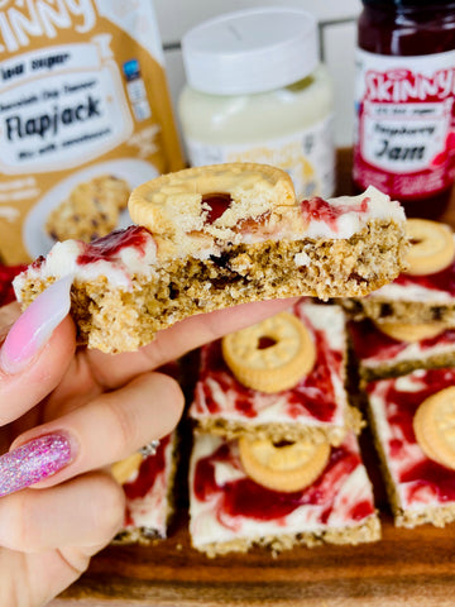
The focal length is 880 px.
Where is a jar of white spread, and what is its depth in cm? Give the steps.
Position in the image: (259, 96)
Edges: (216, 18), (317, 195)
Size in the image = sqrt((317 - 216)^2 + (195 - 18)^2) = 204 px
Physical size ≈ 10.3 cm
Distance from the camera = focal length * physical size / size in the image = 880 * 10.3 / 204 = 44.4 cm
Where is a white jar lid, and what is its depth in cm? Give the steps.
Position in the image: (250, 51)
Edges: (183, 63), (316, 38)
Size in the image = sqrt((316 - 183)^2 + (63 - 38)^2) = 135 px
Physical size ≈ 6.6 cm
Distance from the camera = focal length * physical size / size in the image = 880 * 6.6 / 135 = 43.0 cm
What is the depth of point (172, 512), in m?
0.413
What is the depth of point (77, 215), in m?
0.473
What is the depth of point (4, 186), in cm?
45.2
